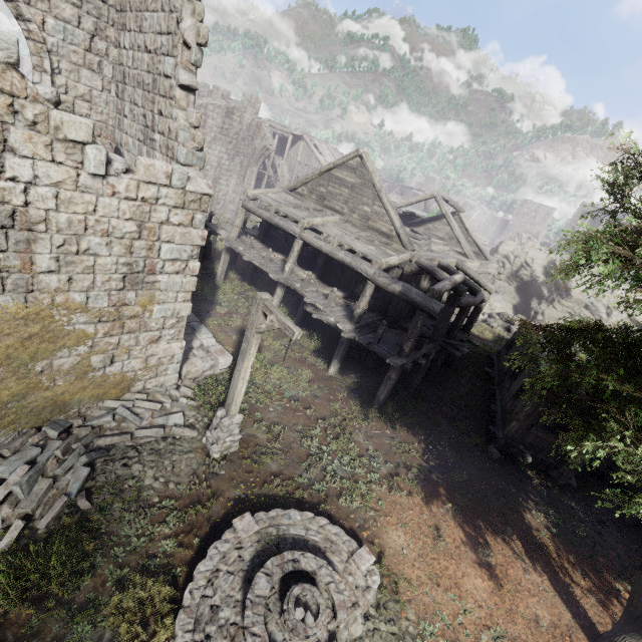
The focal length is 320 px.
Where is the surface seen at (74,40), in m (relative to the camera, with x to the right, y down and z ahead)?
(-6.66, -7.58, 8.68)

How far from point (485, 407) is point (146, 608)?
14476mm

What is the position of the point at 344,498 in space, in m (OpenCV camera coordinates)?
(0.64, 4.78, 8.67)

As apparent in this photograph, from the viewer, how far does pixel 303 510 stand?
8148 mm

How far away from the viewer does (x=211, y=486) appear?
802cm

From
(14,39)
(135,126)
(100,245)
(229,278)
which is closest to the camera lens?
(14,39)

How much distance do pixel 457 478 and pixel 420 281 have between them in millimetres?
8264

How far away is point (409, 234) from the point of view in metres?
23.0

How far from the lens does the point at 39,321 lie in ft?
21.5

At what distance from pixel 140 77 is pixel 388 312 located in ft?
37.5

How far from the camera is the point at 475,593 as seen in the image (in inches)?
297

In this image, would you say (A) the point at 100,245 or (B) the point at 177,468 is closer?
(A) the point at 100,245

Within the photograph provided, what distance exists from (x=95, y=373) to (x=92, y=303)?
201 cm

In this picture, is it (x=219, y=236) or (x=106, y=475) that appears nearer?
(x=106, y=475)

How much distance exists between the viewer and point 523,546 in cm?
903

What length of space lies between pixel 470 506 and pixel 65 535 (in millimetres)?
10289

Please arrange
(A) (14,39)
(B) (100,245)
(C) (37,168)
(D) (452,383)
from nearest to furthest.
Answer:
(A) (14,39)
(C) (37,168)
(B) (100,245)
(D) (452,383)

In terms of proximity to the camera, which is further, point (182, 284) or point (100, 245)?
point (182, 284)

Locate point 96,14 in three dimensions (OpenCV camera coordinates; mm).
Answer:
(-6084, -8316, 8711)

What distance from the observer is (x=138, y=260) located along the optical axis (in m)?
7.32

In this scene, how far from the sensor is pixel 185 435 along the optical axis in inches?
358

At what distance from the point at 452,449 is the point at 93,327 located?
11982mm

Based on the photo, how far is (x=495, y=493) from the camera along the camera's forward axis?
10.6 meters
